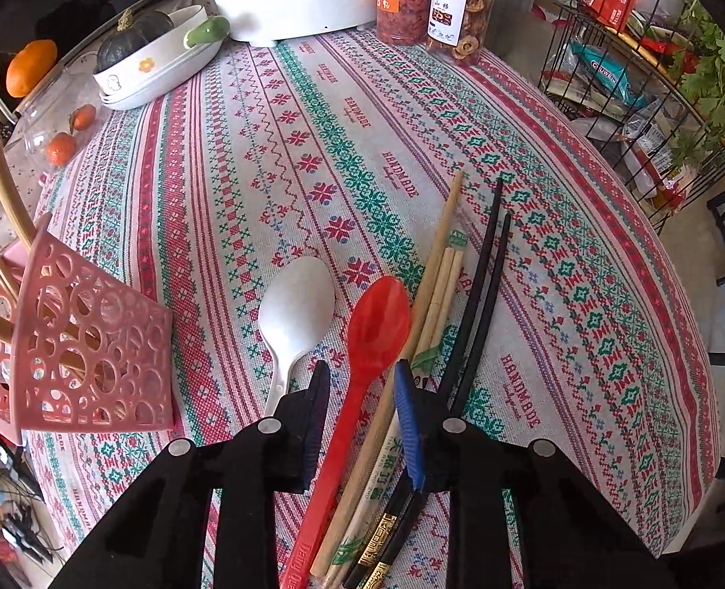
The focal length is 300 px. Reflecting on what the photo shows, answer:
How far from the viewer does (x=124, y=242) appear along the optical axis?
16.3cm

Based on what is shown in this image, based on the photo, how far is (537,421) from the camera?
0.12 meters

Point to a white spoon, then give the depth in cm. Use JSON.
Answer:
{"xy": [294, 310], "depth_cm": 13.0}

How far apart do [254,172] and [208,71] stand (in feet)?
0.68

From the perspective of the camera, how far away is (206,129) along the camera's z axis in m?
0.20

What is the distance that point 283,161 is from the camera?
0.585 feet

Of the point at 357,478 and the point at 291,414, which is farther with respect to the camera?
the point at 357,478

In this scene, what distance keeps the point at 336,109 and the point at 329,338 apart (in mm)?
171

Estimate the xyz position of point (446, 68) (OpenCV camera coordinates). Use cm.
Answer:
(8.1, -21.8, 21.8)

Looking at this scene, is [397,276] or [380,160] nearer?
[397,276]

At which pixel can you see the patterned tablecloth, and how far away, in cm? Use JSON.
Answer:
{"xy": [291, 150], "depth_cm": 18.2}

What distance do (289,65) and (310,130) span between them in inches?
4.60

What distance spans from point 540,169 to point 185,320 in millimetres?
251

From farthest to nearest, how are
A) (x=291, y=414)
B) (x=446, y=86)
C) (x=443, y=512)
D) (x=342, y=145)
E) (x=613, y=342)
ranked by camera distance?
(x=446, y=86)
(x=342, y=145)
(x=613, y=342)
(x=443, y=512)
(x=291, y=414)

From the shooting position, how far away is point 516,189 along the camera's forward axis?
6.60 inches

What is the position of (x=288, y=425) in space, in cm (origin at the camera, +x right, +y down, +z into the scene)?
(-2.1, 3.8, 7.9)

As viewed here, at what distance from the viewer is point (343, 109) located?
0.20 meters

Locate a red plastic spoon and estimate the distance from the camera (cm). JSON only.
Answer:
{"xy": [364, 349], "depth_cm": 13.1}

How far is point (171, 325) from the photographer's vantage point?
14.3cm

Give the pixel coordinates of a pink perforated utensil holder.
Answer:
(88, 349)

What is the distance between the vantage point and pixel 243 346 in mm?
140
